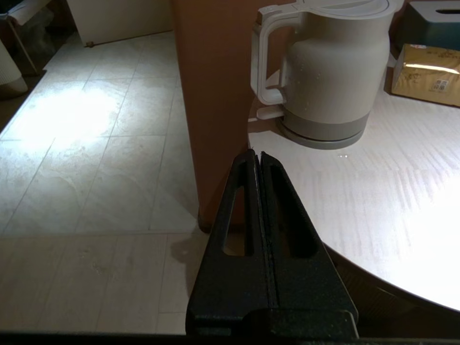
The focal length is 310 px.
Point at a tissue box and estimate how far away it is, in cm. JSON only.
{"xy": [444, 75], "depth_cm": 49.7}
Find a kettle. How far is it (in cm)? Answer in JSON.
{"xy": [322, 94], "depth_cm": 40.0}
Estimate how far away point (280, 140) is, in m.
0.475
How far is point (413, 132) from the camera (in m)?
0.480
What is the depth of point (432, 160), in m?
0.439
